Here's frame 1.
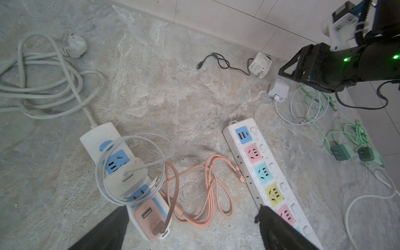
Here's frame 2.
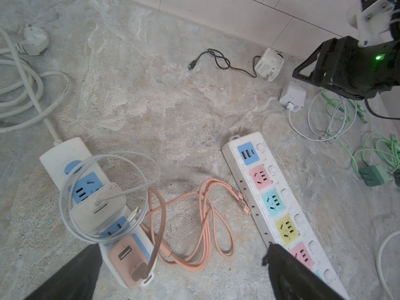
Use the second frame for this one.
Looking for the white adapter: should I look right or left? right
